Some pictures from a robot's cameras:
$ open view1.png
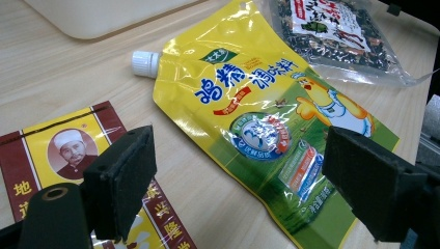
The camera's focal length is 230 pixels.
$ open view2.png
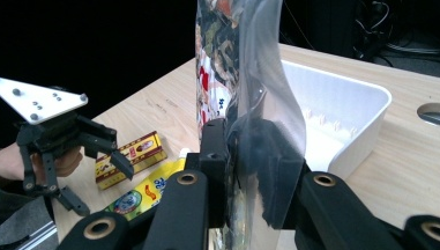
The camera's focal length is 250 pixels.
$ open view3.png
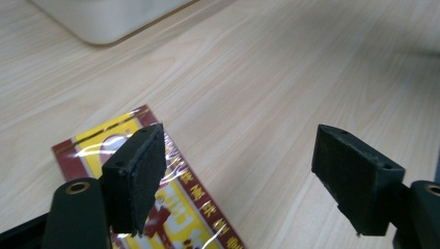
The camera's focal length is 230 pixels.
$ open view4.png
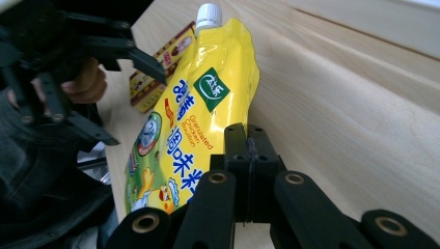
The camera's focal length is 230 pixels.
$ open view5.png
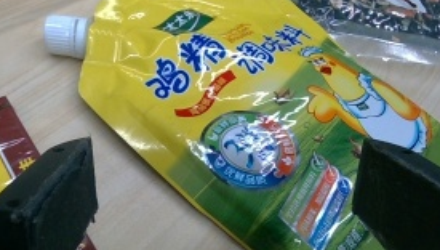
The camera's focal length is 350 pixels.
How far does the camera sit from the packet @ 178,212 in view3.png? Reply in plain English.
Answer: The depth of the packet @ 178,212 in view3.png is 11.7 cm.
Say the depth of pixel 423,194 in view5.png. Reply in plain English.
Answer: From the lens, pixel 423,194 in view5.png is about 7.5 cm away.
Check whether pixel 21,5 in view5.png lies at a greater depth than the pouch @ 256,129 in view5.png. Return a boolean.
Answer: True
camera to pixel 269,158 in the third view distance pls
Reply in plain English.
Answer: The range from the camera to pixel 269,158 in the third view is 17.0 cm.
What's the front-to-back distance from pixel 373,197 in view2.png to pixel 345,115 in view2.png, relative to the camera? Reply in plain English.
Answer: The distance from the camera to pixel 345,115 in view2.png exceeds that to pixel 373,197 in view2.png by 5.8 cm.
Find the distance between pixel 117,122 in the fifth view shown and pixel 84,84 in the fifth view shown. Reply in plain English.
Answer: The straight-line distance between pixel 117,122 in the fifth view shown and pixel 84,84 in the fifth view shown is 2.7 cm.
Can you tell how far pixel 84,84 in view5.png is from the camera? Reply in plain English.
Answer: The depth of pixel 84,84 in view5.png is 16.2 cm.
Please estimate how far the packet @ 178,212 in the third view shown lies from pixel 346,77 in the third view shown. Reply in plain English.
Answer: A string stretched from the packet @ 178,212 in the third view shown to pixel 346,77 in the third view shown would measure 21.3 cm.
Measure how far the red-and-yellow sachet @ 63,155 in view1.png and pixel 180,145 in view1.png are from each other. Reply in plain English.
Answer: Between the red-and-yellow sachet @ 63,155 in view1.png and pixel 180,145 in view1.png, the distance is 6.9 cm.
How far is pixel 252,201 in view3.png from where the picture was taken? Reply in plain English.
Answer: Relative to the camera, pixel 252,201 in view3.png sits at a depth of 15.1 cm.
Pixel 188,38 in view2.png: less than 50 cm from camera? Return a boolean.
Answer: False
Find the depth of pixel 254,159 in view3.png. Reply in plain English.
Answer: Looking through the camera, pixel 254,159 in view3.png is about 16.8 cm away.
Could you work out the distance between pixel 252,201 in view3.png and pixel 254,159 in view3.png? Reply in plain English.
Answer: Taking depth into account, pixel 252,201 in view3.png and pixel 254,159 in view3.png are 3.1 cm apart.
